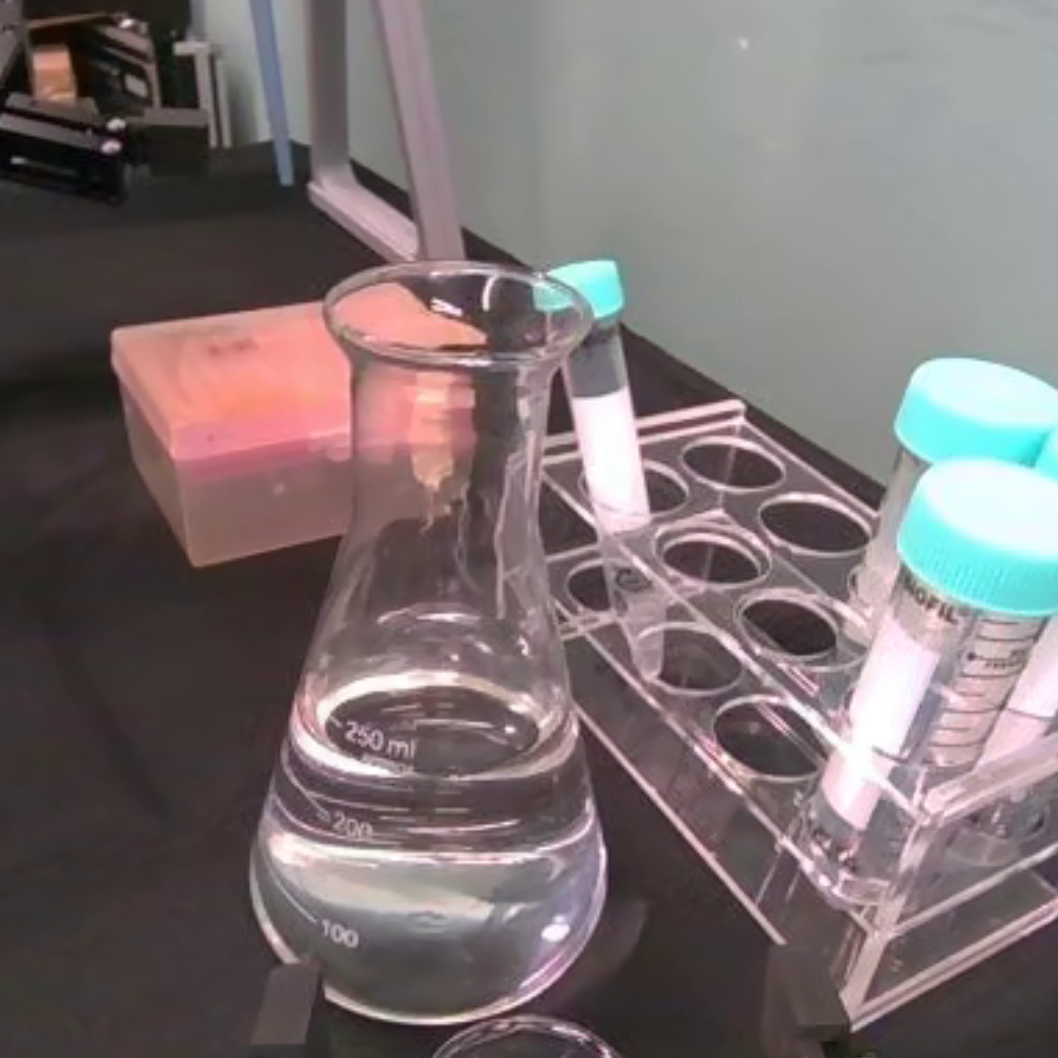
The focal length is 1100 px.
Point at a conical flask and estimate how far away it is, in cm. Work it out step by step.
Location: (429, 853)
Edge pixels: (427, 265), (427, 1023)
Span in pixels = 1023 - 265 = 758 px
Actual span ≈ 15.7 cm
Depth = focal length × actual span / span in pixels = 1100 × 15.7 / 758 = 22.8 cm
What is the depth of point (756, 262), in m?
0.841
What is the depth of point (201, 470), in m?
0.354
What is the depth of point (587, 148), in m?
0.969
